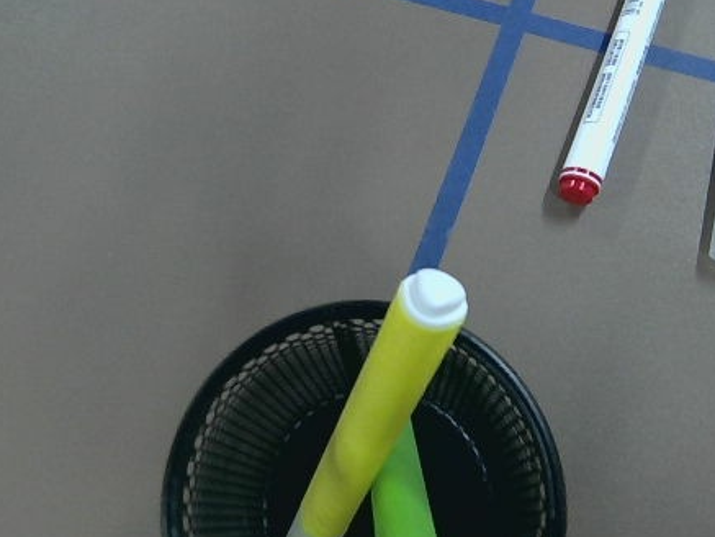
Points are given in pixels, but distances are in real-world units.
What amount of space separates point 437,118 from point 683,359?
129mm

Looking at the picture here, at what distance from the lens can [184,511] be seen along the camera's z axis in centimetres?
17.6

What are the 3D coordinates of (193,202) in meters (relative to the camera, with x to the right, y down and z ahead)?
(-0.065, -0.026, 0.299)

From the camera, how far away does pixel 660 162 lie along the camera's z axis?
0.292 metres

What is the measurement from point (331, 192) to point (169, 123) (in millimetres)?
75

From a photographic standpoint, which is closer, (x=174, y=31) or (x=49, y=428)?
(x=49, y=428)

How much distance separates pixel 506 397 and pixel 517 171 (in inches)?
5.35

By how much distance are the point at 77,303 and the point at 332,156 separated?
114 millimetres

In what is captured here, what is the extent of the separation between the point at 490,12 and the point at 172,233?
0.532ft

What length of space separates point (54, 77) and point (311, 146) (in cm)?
11.8

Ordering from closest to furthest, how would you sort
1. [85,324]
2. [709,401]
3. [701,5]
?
[709,401] < [85,324] < [701,5]

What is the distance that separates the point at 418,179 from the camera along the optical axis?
296 millimetres

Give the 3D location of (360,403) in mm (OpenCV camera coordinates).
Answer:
(1, 30, 170)

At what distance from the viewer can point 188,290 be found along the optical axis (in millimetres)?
287

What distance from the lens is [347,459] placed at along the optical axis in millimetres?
178

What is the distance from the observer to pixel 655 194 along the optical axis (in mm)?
288

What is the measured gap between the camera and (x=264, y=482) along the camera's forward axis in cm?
22.1

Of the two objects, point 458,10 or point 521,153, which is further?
point 458,10

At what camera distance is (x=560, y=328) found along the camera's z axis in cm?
27.4

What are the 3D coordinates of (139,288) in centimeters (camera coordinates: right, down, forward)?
(-8.3, 0.8, 28.9)

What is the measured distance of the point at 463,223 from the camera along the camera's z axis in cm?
28.9

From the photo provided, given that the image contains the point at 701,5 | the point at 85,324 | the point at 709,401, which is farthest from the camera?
the point at 701,5
